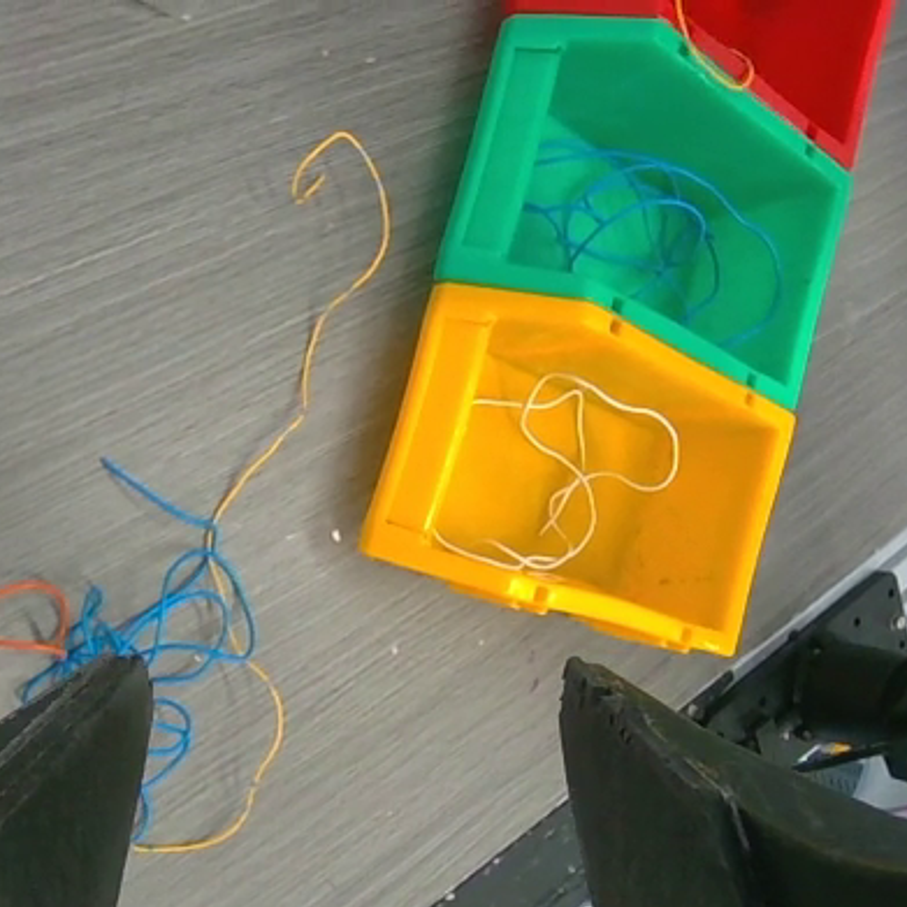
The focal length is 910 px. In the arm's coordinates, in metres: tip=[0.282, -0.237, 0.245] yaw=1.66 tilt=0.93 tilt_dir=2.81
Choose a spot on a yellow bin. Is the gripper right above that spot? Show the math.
Yellow bin: at (527, 388)
Spot straight below the gripper: (67, 581)
Offset right in the picture ≈ 0.213 m
Offset up in the picture ≈ 0.087 m
Picture right, in the arm's axes = (cos(yaw), sin(yaw)) = (cos(1.66), sin(1.66)) = (-0.089, 0.996)
Picture up, in the arm's axes = (-sin(yaw), cos(yaw)) = (-0.996, -0.089)
Move = offset right × picture right + offset up × picture up = 0.213 × (-0.089, 0.996) + 0.087 × (-0.996, -0.089) = (-0.106, 0.204) m
Goal = tip + move = (0.282, -0.237) + (-0.106, 0.204) = (0.176, -0.033) m
Length of the move = √((-0.106)² + 0.204²) = 0.230 m
Lined up (within 0.02 m)? 0.230 ≥ 0.02, so no
